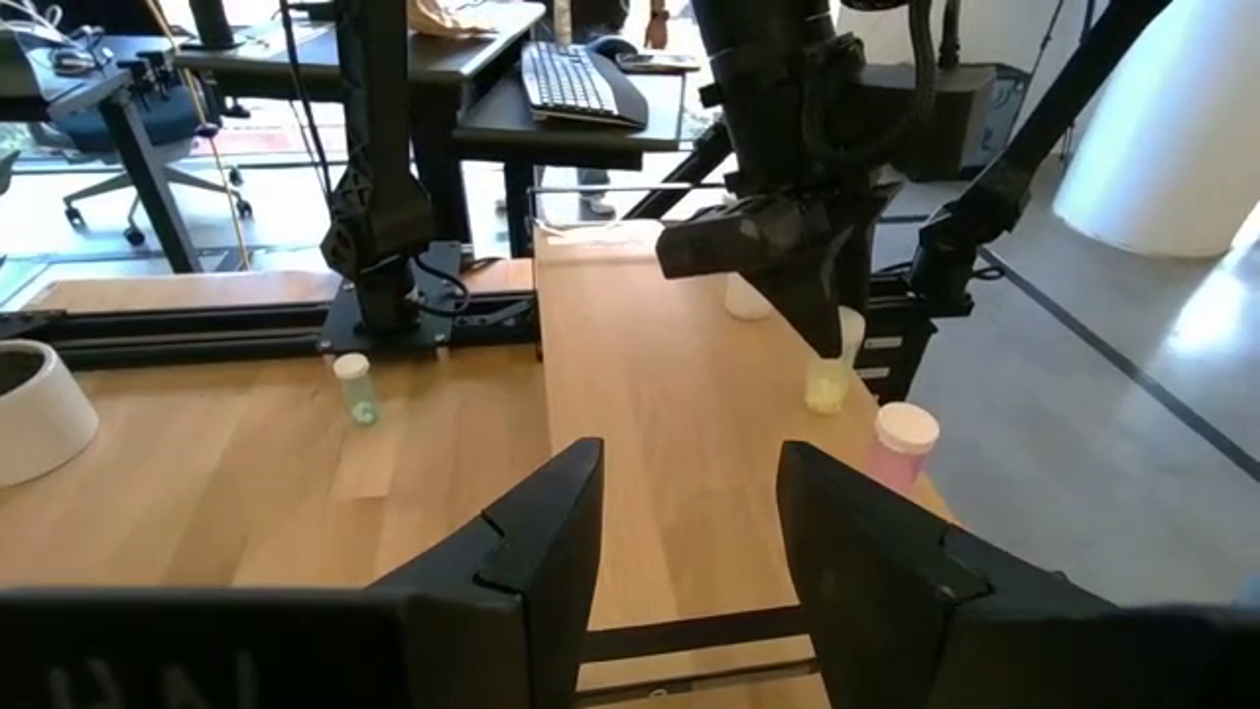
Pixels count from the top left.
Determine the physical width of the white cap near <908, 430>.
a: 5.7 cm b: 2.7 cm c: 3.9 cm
b
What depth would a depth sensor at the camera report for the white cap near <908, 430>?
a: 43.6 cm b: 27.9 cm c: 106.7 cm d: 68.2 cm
b
